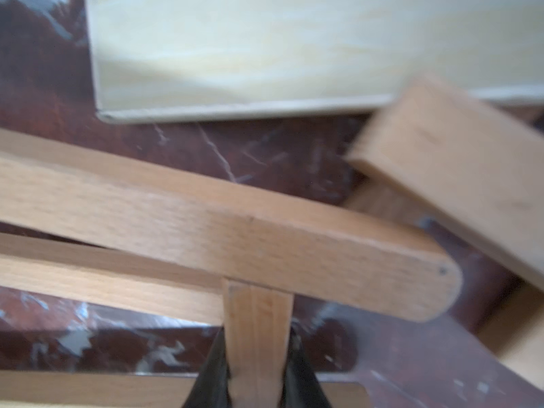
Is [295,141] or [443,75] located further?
[295,141]

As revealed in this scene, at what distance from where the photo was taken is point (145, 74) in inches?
3.05

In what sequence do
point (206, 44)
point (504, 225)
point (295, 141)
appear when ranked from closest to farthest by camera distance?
point (504, 225) < point (206, 44) < point (295, 141)

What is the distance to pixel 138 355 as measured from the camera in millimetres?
115

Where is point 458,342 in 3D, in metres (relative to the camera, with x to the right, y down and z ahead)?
(0.080, 0.056, 0.106)

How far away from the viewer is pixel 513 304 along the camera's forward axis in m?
0.098

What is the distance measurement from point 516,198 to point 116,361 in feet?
0.553

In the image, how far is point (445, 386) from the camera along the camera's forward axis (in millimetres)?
110

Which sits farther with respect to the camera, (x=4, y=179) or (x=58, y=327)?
(x=58, y=327)

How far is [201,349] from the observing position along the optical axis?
0.368 feet

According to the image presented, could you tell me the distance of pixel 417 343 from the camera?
107mm

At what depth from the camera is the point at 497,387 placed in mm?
108

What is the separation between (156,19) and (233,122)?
0.131 ft

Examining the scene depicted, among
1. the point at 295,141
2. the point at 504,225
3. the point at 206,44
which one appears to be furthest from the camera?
the point at 295,141

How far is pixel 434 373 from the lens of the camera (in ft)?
0.357

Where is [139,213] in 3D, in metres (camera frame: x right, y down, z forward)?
(-0.032, 0.002, 0.053)

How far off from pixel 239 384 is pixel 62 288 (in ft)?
0.272

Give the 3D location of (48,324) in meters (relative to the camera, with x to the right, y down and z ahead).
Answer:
(-0.121, 0.061, 0.114)

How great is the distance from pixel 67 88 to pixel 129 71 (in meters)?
0.042

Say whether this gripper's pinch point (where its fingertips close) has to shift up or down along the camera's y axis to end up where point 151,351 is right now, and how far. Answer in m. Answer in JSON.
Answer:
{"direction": "down", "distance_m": 0.020}

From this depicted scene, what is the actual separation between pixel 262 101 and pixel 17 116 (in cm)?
11.7

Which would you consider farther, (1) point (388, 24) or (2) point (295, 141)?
(2) point (295, 141)

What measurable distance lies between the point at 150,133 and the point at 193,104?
3.2cm

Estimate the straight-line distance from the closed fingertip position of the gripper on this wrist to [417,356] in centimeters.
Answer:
7.4

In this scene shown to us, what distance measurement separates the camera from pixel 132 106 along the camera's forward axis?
80 mm

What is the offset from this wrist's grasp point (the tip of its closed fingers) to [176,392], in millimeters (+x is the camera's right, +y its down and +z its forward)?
(-37, 29, 6)

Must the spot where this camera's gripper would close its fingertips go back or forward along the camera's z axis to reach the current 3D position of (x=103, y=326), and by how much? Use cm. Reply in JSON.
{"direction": "forward", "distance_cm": 1.8}
